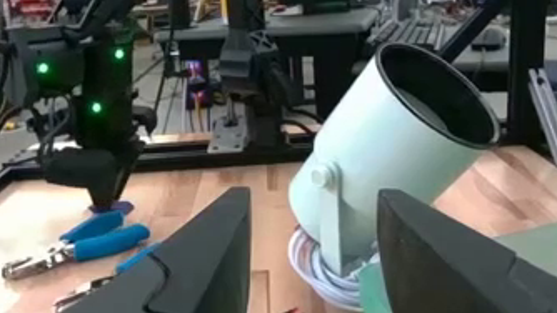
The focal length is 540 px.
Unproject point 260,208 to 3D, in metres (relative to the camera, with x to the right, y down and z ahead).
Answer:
(-0.020, 0.057, 0.603)

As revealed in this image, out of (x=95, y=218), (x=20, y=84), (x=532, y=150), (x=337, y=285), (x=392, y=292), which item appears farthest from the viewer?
(x=532, y=150)

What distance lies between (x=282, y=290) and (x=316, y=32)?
66.2 centimetres

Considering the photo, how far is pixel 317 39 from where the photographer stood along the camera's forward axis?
39.98 inches

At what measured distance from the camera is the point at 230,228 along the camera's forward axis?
8.6cm

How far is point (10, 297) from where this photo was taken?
468 mm

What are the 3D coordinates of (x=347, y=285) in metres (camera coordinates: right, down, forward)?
(0.052, 0.097, 0.418)

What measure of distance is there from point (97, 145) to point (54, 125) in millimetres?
48

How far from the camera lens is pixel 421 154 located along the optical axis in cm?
31.6

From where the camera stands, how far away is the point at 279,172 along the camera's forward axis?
700 mm

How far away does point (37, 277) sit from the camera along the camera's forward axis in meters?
0.494

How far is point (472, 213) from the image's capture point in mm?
566

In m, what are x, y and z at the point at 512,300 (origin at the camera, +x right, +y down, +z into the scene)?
(0.027, 0.017, 0.065)

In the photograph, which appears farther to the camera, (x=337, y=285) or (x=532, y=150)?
(x=532, y=150)

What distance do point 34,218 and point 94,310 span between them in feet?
1.999

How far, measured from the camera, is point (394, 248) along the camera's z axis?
97 mm

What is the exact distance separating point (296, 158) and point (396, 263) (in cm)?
64.7

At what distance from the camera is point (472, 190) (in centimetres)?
61.6

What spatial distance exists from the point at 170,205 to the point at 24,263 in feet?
0.585

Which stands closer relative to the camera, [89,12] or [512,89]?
[89,12]

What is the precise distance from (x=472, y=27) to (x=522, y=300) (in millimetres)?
741

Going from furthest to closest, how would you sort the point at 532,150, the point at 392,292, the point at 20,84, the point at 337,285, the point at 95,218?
1. the point at 532,150
2. the point at 95,218
3. the point at 20,84
4. the point at 337,285
5. the point at 392,292

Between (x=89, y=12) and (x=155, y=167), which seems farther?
(x=155, y=167)
